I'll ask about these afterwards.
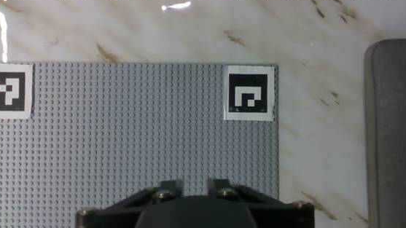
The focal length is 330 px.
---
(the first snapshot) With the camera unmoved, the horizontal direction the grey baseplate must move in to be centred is right.
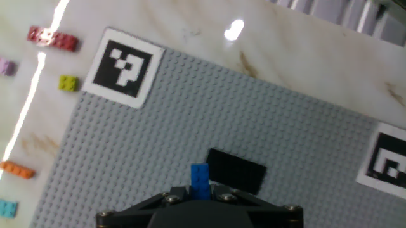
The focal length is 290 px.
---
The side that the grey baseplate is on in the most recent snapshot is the left.
